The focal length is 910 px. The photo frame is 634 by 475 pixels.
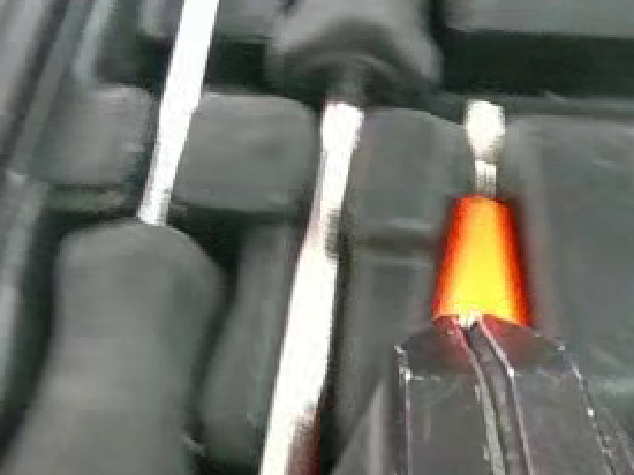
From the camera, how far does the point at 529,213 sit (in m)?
0.114

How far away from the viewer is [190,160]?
0.395 ft

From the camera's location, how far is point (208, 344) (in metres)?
0.108

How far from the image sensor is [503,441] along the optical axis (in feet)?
0.302

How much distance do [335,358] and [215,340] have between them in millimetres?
14

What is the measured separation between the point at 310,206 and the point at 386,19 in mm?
32

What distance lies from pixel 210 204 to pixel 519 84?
0.186ft

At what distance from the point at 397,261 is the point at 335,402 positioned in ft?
0.066

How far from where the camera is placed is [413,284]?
4.32 inches

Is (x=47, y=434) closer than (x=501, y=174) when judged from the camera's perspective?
Yes

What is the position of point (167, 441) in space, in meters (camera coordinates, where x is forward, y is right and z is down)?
(0.098, -0.016, 0.022)

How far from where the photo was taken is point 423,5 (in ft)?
0.455

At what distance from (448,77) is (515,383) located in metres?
0.058

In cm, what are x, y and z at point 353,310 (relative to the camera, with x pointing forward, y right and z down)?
(10.9, 0.4, 0.9)

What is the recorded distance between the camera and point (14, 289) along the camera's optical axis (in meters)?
0.110

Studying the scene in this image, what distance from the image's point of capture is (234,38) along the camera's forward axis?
0.144 m

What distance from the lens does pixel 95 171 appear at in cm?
12.0

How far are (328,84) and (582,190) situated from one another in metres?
0.039

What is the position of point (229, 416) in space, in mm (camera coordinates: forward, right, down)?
(102, -10, 20)

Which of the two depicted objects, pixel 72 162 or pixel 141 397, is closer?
pixel 141 397
